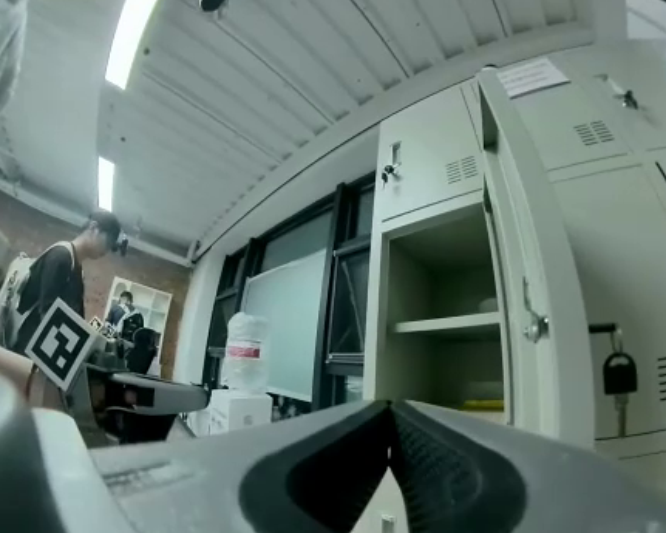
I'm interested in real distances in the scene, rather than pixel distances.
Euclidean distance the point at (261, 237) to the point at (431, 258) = 2.9 metres.
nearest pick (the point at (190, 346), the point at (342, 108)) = The point at (342, 108).
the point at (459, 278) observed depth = 0.7 metres.
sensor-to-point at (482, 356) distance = 0.6 metres.
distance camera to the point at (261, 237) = 3.3 metres.
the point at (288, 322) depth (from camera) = 2.2 metres.
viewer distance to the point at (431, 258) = 0.6 metres.
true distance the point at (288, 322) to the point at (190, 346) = 2.2 metres.
